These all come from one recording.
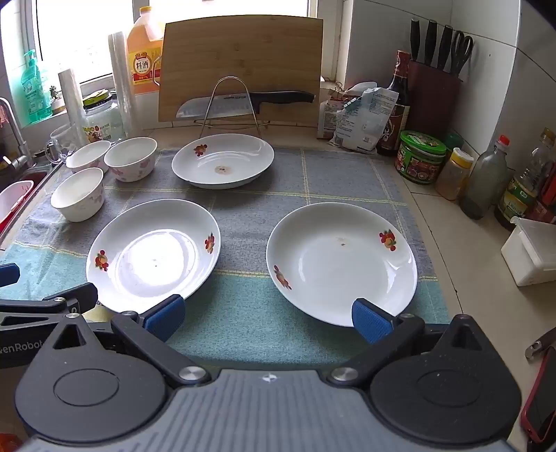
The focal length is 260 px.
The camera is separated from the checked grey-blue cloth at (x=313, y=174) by 450 mm.
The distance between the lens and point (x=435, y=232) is 361 mm.
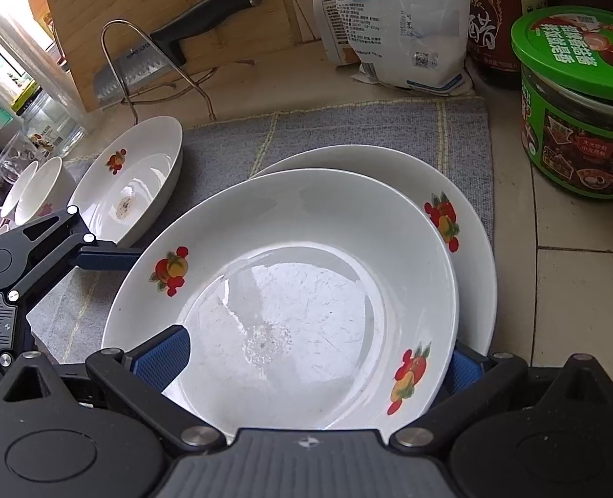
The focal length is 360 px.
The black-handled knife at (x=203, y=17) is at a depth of 255 mm.
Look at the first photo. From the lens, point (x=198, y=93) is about 477 mm away.
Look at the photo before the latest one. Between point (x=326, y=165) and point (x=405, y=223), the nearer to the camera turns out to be point (x=405, y=223).
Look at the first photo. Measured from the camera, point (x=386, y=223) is 322 mm away.
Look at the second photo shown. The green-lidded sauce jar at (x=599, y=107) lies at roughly 112 mm from the camera.
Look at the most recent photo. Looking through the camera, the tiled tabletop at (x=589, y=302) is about 140 mm away.
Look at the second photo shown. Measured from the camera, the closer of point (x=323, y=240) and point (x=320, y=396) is point (x=320, y=396).
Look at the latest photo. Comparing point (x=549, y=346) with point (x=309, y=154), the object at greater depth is point (x=309, y=154).
